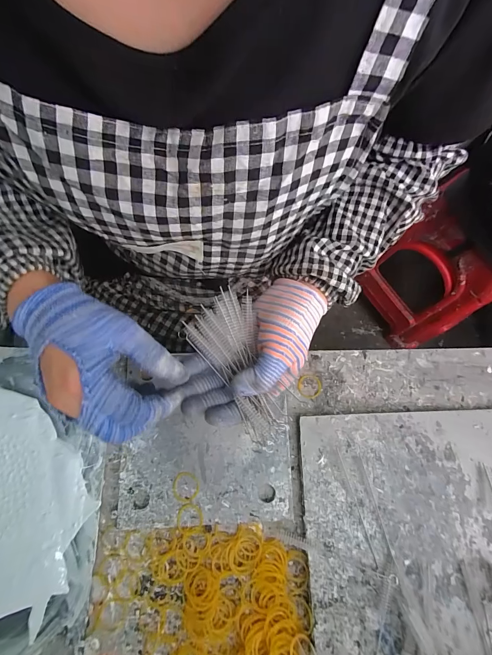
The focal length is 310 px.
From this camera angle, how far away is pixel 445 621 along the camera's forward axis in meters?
0.31

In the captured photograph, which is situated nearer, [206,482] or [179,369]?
[179,369]

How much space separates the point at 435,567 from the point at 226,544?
0.23 metres

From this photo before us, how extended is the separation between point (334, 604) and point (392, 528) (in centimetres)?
9.7

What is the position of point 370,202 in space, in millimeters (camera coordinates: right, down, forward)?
(125, -126, 308)

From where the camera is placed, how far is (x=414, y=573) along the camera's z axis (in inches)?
12.75

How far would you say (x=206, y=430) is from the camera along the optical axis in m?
0.36

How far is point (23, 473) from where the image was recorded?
334mm

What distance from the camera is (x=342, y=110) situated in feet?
0.58

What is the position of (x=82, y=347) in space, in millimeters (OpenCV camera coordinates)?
(-117, 14, 219)

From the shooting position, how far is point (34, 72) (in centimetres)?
16.0

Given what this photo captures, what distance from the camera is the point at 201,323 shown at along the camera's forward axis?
295mm

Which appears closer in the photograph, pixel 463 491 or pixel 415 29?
pixel 415 29

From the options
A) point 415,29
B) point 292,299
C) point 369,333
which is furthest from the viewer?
point 369,333

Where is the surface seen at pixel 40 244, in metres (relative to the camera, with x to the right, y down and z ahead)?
(-0.176, -0.071, 0.261)

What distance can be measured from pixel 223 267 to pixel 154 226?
0.10 m

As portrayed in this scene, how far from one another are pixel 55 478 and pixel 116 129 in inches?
13.73

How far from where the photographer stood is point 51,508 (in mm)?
329

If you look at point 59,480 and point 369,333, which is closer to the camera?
point 59,480

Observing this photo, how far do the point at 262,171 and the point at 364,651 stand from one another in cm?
44.9

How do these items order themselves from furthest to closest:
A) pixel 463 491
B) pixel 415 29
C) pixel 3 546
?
pixel 463 491, pixel 3 546, pixel 415 29

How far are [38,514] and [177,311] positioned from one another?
285 mm

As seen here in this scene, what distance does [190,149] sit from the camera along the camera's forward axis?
0.641 feet
